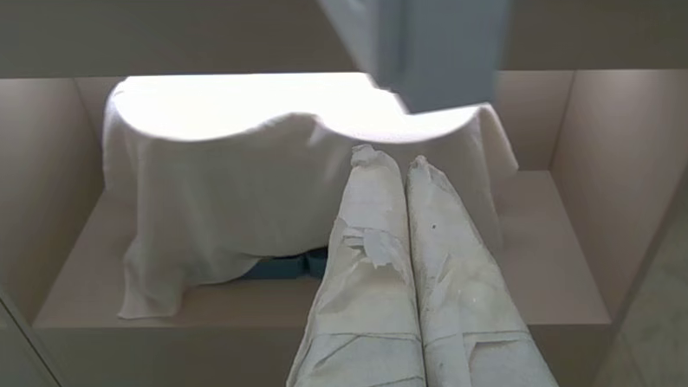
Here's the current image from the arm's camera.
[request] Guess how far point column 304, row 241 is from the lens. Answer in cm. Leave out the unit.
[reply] 78.7
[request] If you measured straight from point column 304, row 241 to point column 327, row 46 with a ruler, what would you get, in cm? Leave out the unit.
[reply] 34.6
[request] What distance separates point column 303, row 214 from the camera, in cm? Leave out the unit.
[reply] 75.6
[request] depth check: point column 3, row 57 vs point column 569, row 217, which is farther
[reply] point column 569, row 217
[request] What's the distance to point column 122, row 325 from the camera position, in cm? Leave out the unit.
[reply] 79.2
